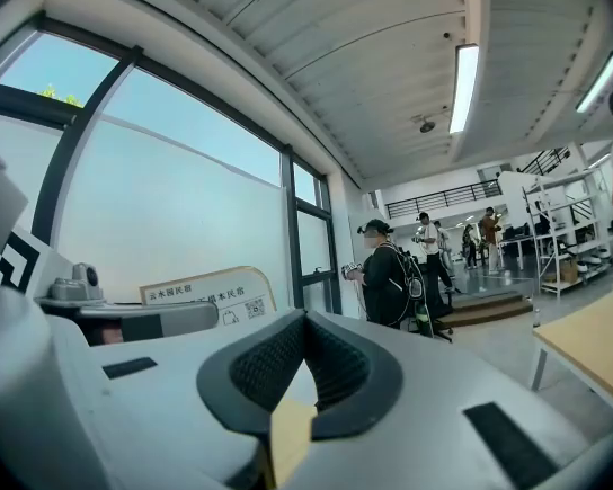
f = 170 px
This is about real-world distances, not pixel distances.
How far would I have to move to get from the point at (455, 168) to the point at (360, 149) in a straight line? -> The estimated distance from the point at (360, 149) to the point at (455, 168) is 2.00 m.
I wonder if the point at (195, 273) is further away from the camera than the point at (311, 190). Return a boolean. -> False
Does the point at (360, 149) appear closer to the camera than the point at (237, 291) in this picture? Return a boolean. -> False
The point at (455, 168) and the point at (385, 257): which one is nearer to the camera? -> Of the point at (455, 168) and the point at (385, 257), the one in front from the camera's view is the point at (385, 257).
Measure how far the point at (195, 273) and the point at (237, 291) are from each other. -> The point at (237, 291) lies at a distance from the point at (195, 273) of about 0.96 m.
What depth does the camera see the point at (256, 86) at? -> The photo places the point at (256, 86) at a depth of 1.01 m.
